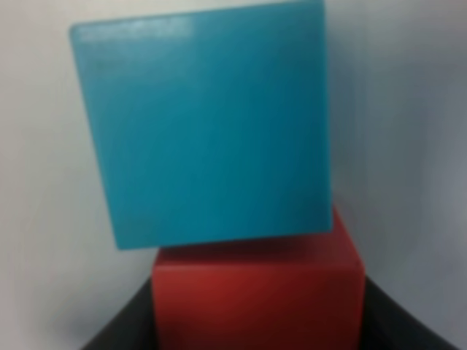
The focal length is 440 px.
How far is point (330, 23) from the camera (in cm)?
11.0
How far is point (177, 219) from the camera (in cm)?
8.5
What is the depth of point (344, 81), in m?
0.12
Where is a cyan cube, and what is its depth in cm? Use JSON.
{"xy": [208, 124], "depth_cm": 7.9}
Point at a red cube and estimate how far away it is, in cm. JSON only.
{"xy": [257, 292], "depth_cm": 9.6}
